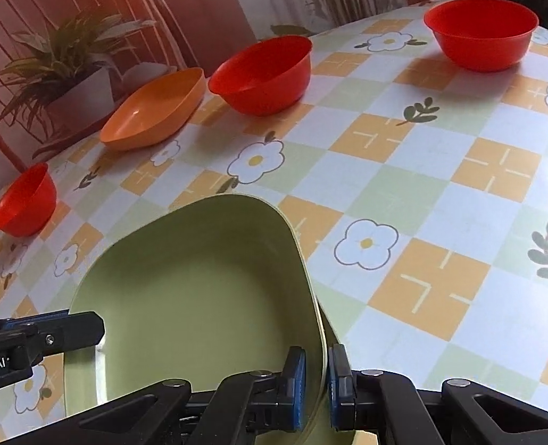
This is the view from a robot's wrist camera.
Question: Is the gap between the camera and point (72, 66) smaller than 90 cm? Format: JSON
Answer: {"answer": true}

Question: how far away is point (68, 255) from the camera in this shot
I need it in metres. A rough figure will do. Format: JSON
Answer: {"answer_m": 0.40}

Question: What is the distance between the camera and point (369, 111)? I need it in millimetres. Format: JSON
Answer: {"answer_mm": 360}

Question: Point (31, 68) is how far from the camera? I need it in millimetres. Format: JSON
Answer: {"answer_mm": 581}

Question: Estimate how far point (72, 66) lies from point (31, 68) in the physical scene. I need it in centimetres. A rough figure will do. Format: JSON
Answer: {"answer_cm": 8}

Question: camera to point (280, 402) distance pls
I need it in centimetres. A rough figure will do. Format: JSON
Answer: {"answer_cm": 9}

